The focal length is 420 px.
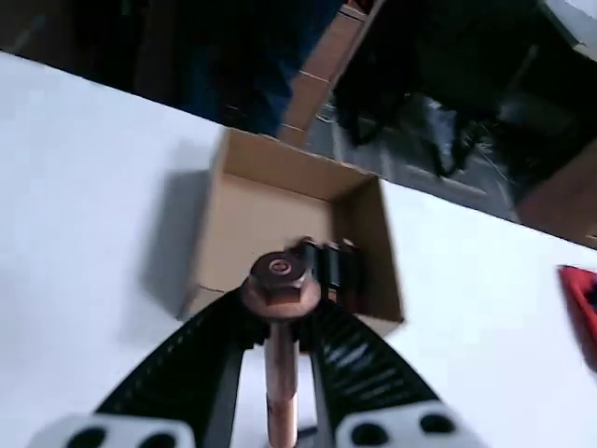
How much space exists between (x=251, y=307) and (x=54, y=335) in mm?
195

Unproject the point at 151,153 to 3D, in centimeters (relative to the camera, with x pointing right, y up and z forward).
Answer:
(-12.9, 6.2, 37.0)

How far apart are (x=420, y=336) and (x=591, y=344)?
225 millimetres

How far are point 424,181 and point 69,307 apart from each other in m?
1.741

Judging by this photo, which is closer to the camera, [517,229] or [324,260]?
[324,260]

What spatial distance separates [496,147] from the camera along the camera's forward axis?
233.2 cm

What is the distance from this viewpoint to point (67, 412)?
232 millimetres

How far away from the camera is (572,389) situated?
0.397m

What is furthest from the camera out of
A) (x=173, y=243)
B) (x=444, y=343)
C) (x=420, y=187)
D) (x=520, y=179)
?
(x=520, y=179)

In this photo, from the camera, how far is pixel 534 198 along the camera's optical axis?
1920 mm

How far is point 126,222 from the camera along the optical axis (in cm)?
31.8

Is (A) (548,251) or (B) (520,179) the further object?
(B) (520,179)

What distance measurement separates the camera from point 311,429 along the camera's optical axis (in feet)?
0.908

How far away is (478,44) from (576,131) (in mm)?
818

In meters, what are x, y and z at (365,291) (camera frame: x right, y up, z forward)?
(0.055, -0.055, 0.346)

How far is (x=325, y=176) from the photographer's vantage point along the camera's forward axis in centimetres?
39.0

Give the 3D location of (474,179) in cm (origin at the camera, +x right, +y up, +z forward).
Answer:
(84.2, 21.4, 202.2)

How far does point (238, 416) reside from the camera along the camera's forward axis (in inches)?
10.44

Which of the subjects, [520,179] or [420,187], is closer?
[420,187]

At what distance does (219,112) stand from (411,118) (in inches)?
50.19

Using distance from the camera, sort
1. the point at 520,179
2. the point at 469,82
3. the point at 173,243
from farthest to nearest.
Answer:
the point at 520,179 → the point at 469,82 → the point at 173,243

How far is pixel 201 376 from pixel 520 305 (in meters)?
0.432

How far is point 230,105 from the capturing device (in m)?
1.173
